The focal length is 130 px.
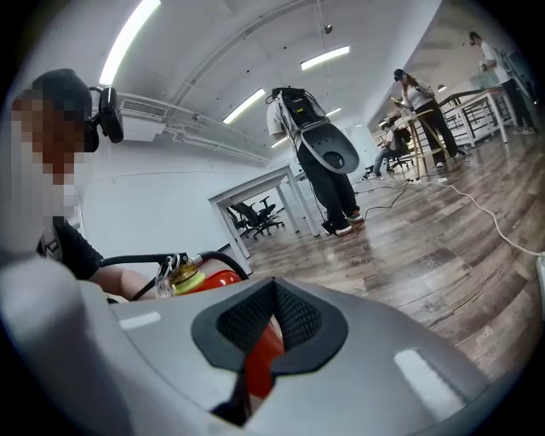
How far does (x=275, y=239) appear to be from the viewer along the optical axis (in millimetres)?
1778

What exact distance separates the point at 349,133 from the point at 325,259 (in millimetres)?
6030

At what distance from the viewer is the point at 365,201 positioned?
4.726 ft

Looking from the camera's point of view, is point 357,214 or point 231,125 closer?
point 357,214

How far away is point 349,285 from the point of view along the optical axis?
0.473 meters

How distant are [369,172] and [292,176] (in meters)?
3.202

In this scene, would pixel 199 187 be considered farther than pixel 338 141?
Yes

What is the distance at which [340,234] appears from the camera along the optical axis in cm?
95.5

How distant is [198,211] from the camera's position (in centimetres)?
264.9

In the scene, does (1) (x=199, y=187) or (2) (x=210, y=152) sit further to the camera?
(2) (x=210, y=152)

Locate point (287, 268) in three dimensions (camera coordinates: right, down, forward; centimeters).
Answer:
(9.0, 38.9, 88.4)

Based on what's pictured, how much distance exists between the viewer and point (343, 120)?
452.8cm

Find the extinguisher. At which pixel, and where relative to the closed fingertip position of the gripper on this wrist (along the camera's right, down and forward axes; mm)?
(213, 279), offset (-78, 37, 51)

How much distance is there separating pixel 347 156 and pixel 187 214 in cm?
287.2

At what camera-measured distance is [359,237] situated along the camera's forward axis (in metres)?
0.793

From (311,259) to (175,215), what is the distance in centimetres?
258.1

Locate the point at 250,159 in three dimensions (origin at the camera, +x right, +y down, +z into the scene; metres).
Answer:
(-1.059, -2.423, 5.353)

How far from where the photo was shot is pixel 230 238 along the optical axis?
3.363ft
